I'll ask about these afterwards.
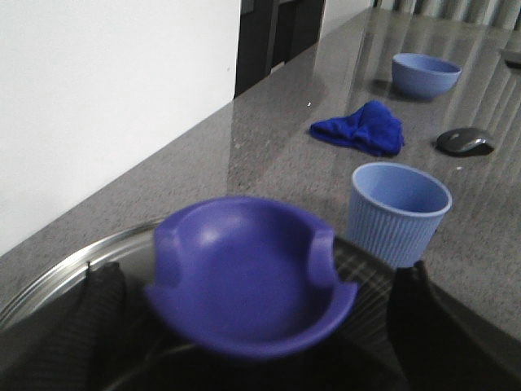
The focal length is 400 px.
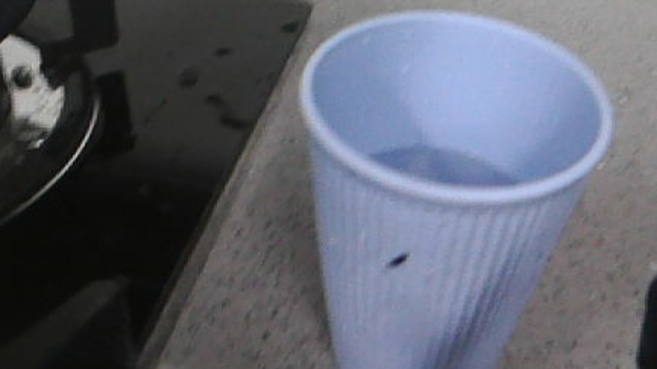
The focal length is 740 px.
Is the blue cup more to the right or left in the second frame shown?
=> right
